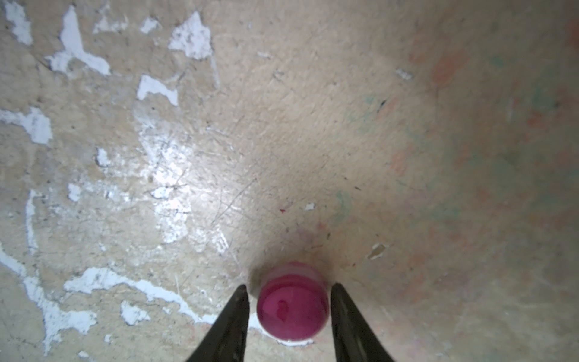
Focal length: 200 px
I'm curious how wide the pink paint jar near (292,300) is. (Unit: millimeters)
~31 millimeters

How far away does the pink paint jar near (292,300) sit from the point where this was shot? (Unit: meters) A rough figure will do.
~0.09 meters

